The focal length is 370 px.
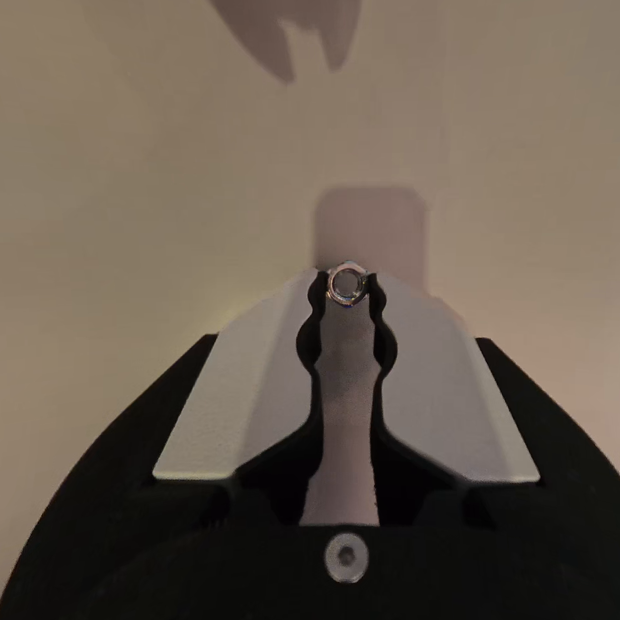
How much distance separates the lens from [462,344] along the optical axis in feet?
0.290

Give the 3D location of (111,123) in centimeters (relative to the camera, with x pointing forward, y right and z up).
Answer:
(16.1, -8.0, 7.8)

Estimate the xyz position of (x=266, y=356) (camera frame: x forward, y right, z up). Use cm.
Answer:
(8.9, -0.9, -1.1)

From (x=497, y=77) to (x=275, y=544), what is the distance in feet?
0.650

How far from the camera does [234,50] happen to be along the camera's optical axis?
159 millimetres

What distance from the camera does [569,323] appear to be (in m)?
0.162

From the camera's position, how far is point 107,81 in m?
0.160

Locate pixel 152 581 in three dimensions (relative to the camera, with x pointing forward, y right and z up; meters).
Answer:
(0.049, -0.019, -0.034)

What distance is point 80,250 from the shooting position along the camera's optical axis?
163 millimetres

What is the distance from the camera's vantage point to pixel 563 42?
0.514 feet

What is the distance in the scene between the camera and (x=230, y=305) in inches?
6.44

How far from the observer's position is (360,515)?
0.166 metres

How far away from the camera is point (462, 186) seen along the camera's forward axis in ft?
0.526

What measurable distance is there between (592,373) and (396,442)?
154 mm
